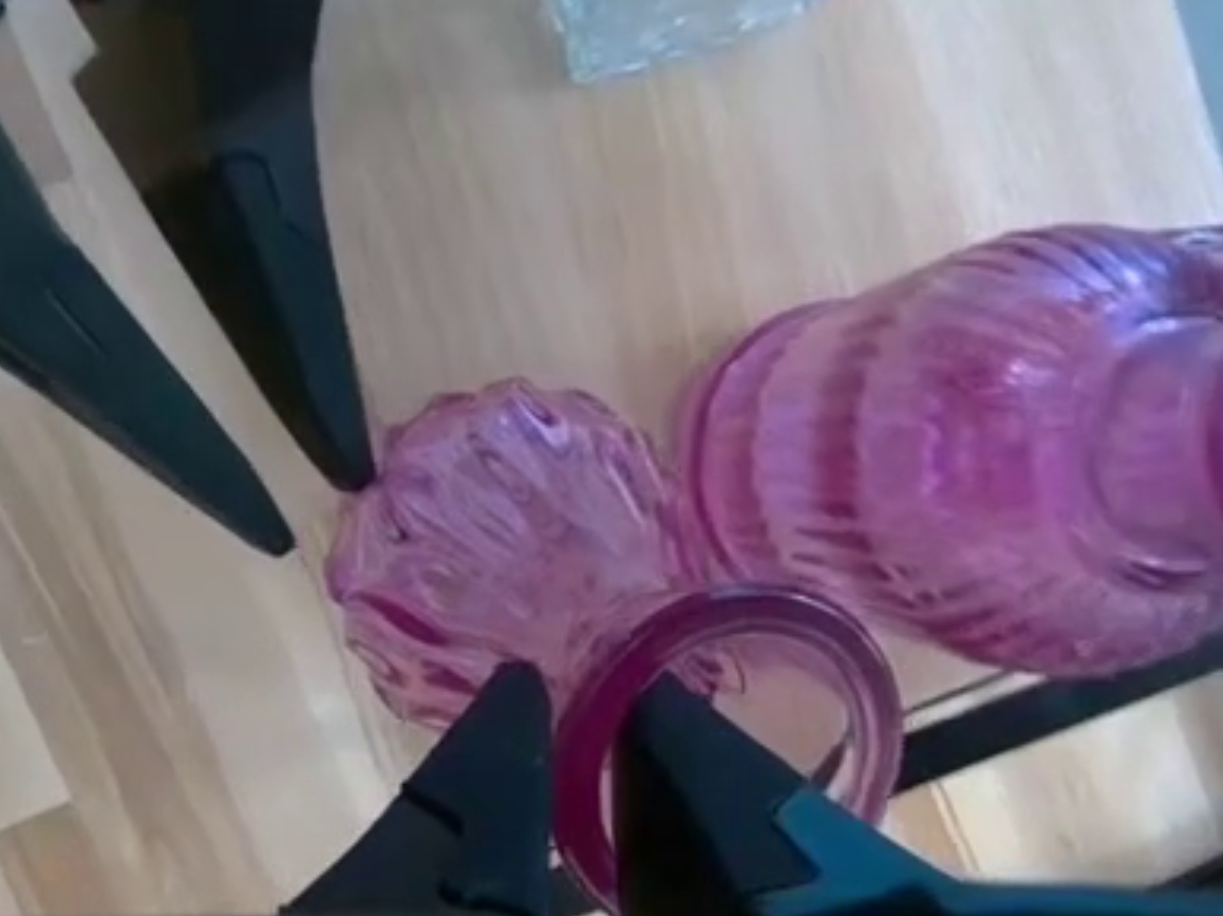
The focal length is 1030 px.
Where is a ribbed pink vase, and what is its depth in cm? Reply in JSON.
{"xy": [1072, 438], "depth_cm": 11.5}
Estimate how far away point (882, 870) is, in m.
0.06
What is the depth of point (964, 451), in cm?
12.7
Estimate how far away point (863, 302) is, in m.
0.17
